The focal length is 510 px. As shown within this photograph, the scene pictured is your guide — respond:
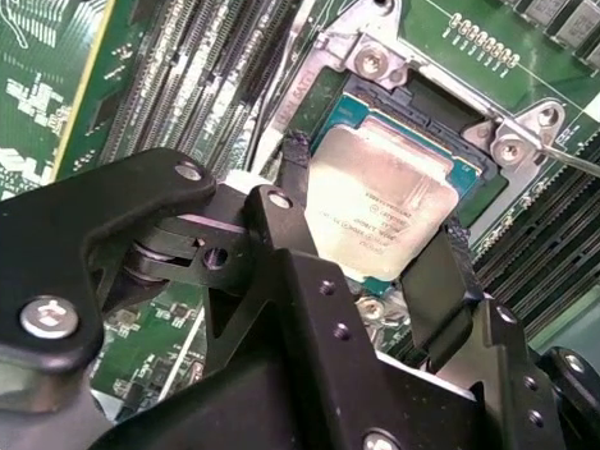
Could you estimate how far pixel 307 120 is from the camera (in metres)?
0.146

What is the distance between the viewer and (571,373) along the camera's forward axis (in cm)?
10.5

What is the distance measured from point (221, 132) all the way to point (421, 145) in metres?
0.057

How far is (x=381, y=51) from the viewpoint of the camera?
0.129 m

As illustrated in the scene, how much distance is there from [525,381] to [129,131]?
0.122m

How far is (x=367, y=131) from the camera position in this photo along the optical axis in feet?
0.453

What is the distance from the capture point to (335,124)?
0.455 feet

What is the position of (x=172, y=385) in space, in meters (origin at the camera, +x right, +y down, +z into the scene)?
(-0.053, 0.067, 0.213)

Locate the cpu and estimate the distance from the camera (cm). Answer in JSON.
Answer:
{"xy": [386, 191], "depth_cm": 14.1}

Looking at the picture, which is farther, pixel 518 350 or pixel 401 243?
pixel 401 243

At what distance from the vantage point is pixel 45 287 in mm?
67

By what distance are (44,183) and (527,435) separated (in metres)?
0.155

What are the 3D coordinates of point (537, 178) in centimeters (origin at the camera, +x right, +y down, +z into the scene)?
(7.2, -1.4, 15.0)

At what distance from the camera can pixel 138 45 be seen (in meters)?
0.132

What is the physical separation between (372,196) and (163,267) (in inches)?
2.51

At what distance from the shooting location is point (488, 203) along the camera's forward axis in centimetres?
15.5

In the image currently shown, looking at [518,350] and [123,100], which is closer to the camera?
[518,350]

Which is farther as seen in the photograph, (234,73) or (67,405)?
(234,73)
